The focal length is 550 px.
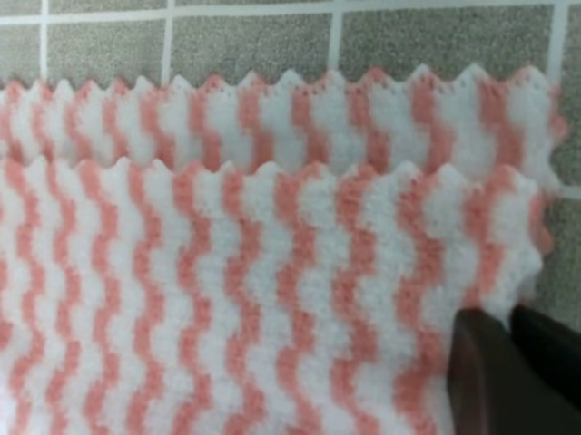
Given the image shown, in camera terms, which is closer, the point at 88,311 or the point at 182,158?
the point at 182,158

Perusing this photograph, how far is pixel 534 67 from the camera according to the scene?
0.374ft

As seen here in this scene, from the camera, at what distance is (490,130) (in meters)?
0.119

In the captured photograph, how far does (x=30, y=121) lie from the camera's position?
0.174 m

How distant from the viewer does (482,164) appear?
12.5 cm

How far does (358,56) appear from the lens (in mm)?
129

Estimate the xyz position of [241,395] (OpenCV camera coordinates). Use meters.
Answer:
(-0.011, 0.045, 0.154)

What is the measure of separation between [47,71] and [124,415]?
4.24 inches

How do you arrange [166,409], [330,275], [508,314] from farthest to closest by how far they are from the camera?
[166,409]
[330,275]
[508,314]

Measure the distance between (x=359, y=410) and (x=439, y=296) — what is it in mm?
35

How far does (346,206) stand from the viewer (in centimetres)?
13.6

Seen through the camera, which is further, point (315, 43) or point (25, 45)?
point (25, 45)

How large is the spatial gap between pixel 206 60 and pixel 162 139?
0.025 m

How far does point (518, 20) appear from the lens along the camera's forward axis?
0.115m

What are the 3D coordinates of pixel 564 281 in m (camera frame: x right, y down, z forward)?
(0.059, 0.010, 0.116)

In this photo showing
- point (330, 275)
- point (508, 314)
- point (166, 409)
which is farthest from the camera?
point (166, 409)

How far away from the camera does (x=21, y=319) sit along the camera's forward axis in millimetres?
183

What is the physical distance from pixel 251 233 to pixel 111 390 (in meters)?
0.073

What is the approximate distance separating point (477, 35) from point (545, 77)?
0.016 meters

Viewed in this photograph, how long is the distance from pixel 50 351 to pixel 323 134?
4.71 inches

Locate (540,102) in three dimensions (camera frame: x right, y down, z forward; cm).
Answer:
(5.3, -2.7, 11.4)

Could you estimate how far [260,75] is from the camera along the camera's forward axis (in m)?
0.140

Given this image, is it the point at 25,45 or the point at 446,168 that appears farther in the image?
the point at 25,45
